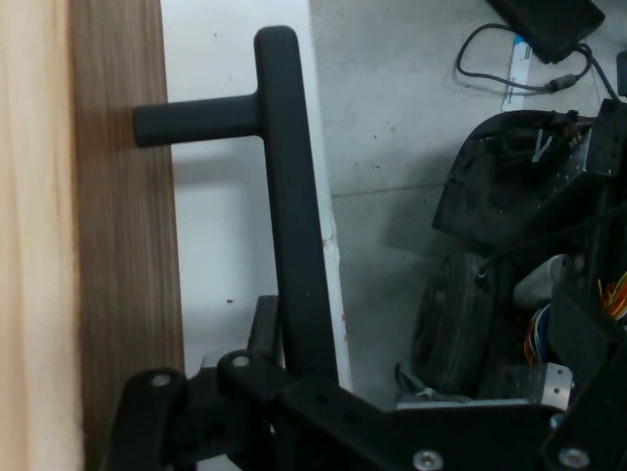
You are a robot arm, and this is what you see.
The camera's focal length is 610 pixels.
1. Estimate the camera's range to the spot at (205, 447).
Roughly 12.3 cm.
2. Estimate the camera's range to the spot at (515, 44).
Roughly 91.1 cm.
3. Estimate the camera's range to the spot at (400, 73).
Roughly 90.2 cm.
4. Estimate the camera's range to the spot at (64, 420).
Roughly 10.1 cm.
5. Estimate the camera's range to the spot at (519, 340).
Roughly 64.3 cm.
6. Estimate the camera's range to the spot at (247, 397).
Roughly 12.4 cm.
